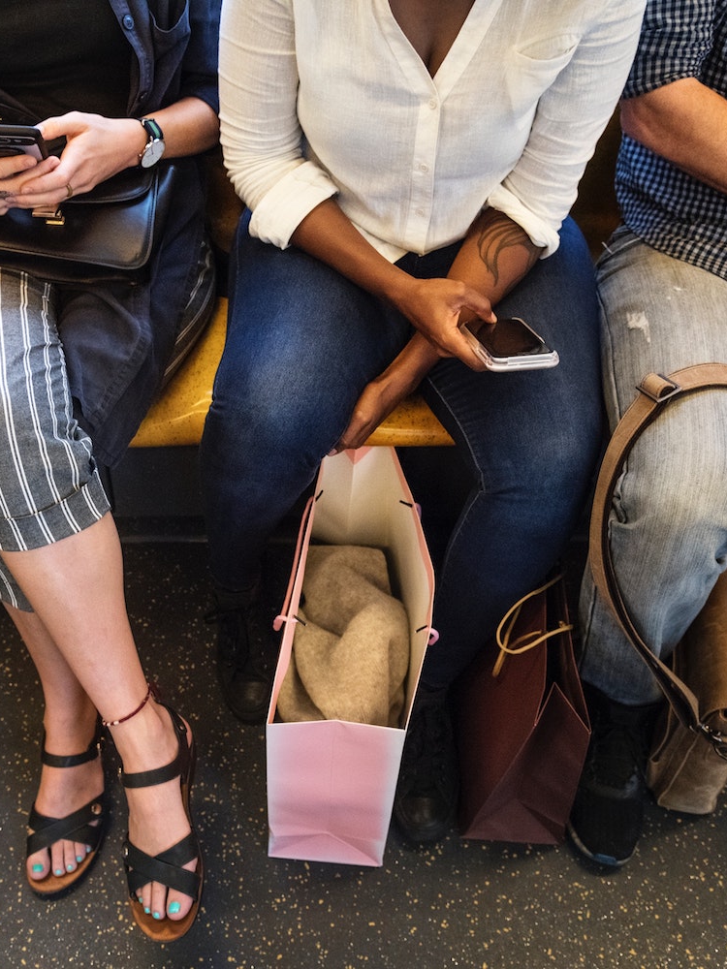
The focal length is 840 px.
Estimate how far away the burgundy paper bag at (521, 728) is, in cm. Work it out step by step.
Endpoints: (557, 583), (555, 845)
Real size ≈ 38.4 cm
Size in pixels = √((557 - 555)² + (845 - 583)²) = 262 px
Distance = focal length · real size / size in pixels = 840 · 38.4 / 262 = 123.1 cm
